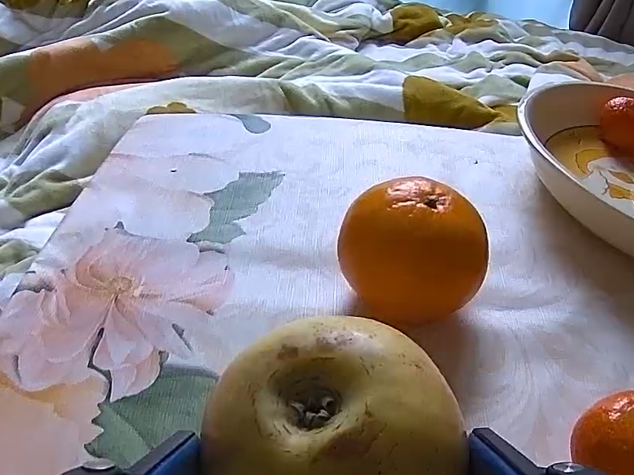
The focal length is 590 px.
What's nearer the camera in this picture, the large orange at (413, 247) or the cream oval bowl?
large orange
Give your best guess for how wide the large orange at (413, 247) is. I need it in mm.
54
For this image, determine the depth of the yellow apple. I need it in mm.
116
